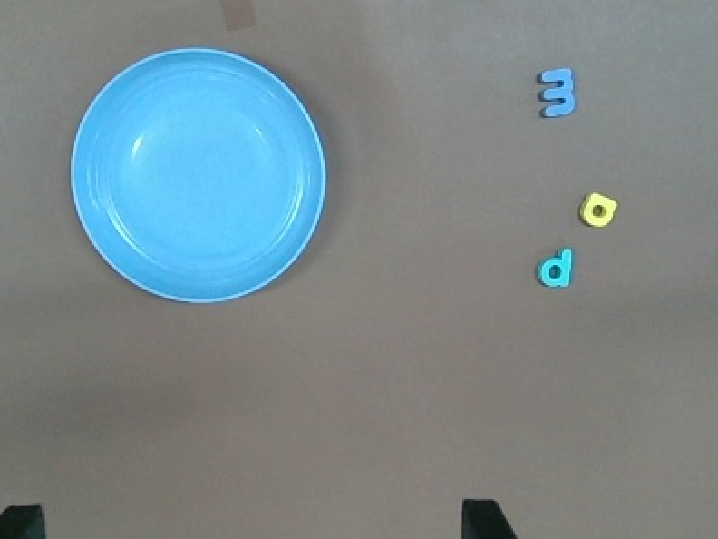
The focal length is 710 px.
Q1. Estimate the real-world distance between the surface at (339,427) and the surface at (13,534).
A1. 49.3cm

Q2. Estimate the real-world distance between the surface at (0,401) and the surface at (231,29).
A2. 36.9cm

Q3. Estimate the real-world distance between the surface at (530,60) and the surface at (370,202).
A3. 16.9cm

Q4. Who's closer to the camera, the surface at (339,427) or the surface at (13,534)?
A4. the surface at (13,534)

